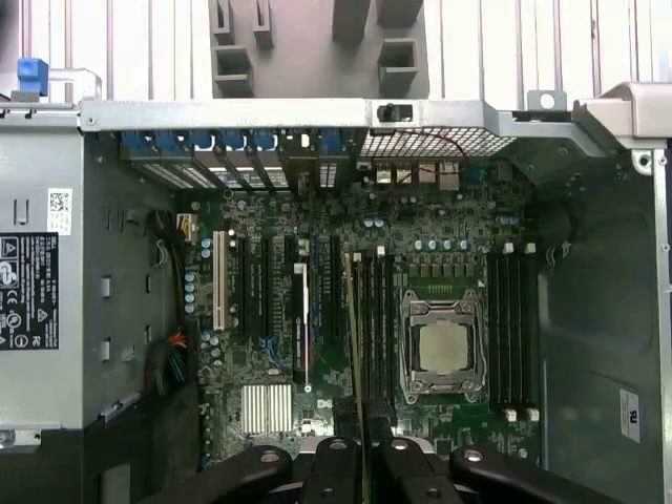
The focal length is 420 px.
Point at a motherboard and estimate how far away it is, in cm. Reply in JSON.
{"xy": [389, 288], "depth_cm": 37.6}
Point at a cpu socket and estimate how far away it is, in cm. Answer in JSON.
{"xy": [442, 356], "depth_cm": 37.0}
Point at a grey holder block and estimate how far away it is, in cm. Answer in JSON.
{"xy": [397, 60], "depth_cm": 38.1}
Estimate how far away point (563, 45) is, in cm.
41.1
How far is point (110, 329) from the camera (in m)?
0.258
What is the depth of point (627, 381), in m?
0.270
